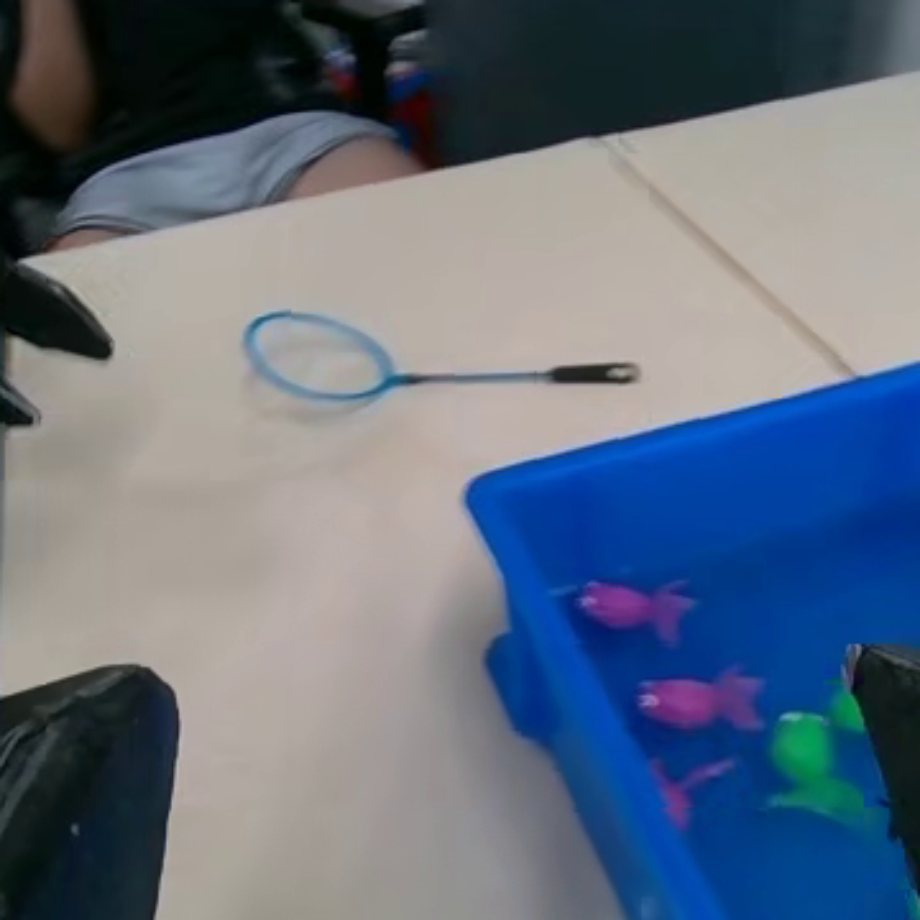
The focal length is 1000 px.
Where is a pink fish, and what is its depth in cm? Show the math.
Pixel: (612, 604)
Edge pixels: (585, 586), (680, 615)
Apparent span = sqrt((680 - 585)^2 + (615 - 586)^2) = 99 px
Actual span: about 3.4 cm
Depth = focal length * actual span / apparent span = 1000 * 3.4 / 99 = 34.3 cm
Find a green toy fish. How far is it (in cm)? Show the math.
Pixel: (803, 750)
Edge pixels: (826, 721), (826, 816)
Apparent span = 816 - 721 = 95 px
Actual span: about 2.9 cm
Depth = focal length * actual span / apparent span = 1000 * 2.9 / 95 = 30.5 cm
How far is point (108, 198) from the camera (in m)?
0.955
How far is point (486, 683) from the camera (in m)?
0.354
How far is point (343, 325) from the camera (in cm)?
54.0
